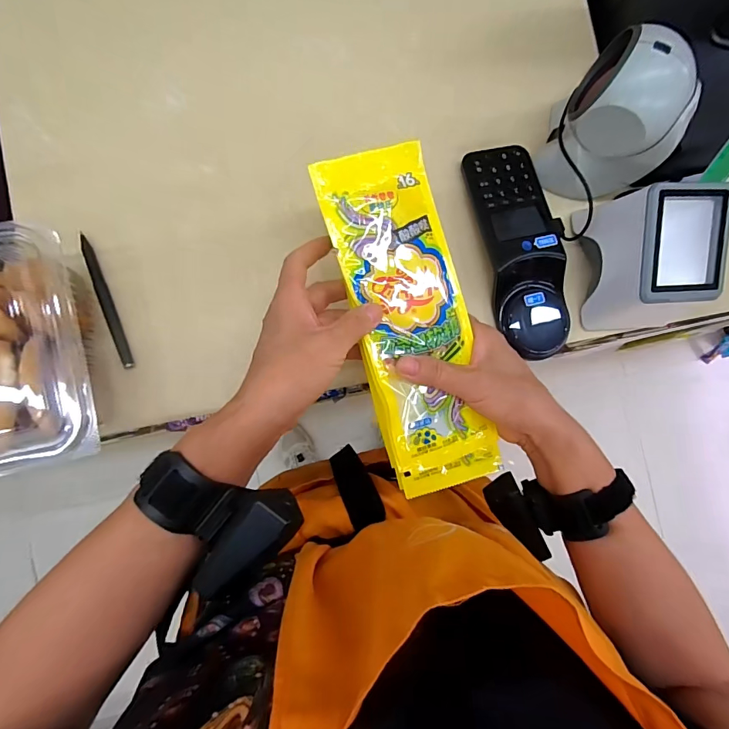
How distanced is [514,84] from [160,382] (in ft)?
1.573

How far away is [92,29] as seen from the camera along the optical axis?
16.64 inches

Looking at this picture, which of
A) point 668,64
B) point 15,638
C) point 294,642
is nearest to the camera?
point 294,642

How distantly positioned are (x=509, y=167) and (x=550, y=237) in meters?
0.085

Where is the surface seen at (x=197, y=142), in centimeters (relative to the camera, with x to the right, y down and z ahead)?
(-15.8, -21.4, 42.2)

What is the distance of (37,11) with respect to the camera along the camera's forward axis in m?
0.418

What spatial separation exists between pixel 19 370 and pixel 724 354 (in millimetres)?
1789

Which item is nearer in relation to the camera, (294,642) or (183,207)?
(294,642)

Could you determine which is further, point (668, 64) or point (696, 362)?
point (696, 362)

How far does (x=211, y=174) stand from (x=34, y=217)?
0.158 m

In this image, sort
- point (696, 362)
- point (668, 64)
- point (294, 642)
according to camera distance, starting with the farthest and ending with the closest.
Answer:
point (696, 362), point (668, 64), point (294, 642)

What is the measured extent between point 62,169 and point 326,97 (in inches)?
10.10

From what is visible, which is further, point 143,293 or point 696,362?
point 696,362

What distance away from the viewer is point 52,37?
0.417 meters

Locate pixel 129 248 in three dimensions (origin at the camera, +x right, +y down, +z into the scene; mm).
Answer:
(-216, -109, 414)

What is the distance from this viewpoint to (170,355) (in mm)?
427

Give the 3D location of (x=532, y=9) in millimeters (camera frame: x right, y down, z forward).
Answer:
(195, -409, 476)

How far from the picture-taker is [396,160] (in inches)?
12.61

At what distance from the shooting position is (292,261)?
31.7 cm

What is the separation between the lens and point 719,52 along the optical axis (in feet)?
1.428

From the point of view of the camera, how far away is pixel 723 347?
4.404 ft

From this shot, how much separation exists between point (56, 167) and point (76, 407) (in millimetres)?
232

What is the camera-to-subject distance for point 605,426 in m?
1.466
